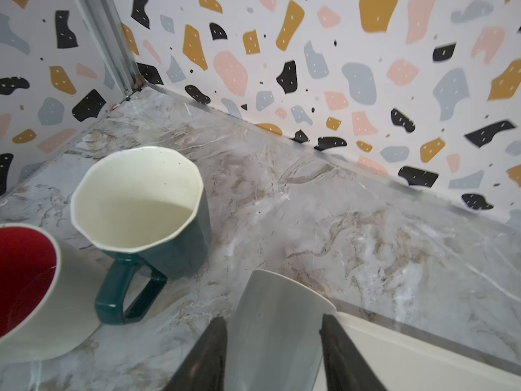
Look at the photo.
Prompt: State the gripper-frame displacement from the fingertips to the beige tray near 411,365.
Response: Right 13.5 cm; down 14.5 cm; forward 6.4 cm

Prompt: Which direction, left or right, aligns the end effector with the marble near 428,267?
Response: Right

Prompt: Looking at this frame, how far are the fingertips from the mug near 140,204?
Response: 16.7 cm

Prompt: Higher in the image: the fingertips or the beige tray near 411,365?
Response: The fingertips

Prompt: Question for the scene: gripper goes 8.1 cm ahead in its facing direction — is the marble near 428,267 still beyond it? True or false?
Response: True

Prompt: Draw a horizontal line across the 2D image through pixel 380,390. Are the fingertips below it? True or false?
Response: False

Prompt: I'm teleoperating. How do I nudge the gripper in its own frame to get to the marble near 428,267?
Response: Right 19.3 cm; down 10.5 cm; forward 15.1 cm

